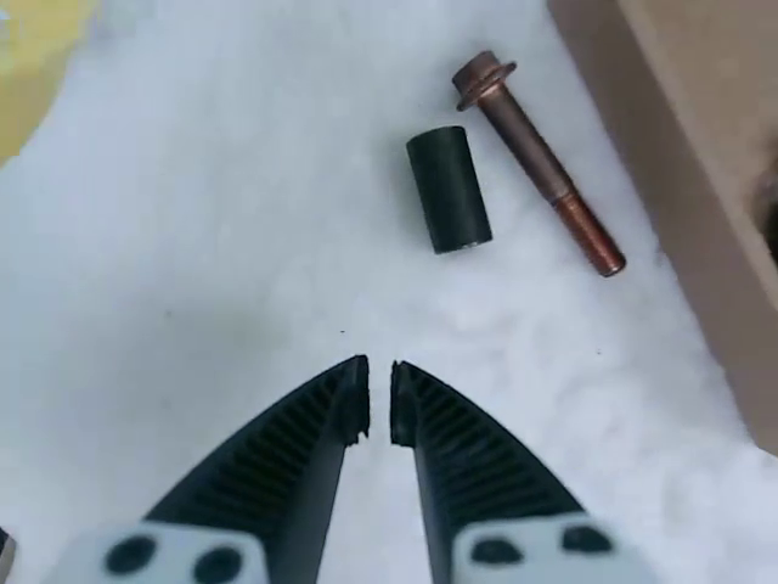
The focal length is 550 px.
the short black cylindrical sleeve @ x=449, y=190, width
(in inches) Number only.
0.7
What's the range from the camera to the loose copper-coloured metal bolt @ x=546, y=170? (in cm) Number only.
16.7
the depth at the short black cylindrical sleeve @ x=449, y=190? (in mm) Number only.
160
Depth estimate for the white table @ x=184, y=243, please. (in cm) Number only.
17.0
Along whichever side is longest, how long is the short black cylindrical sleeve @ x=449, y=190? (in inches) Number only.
1.4
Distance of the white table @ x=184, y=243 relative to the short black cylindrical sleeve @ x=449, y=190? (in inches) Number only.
3.3
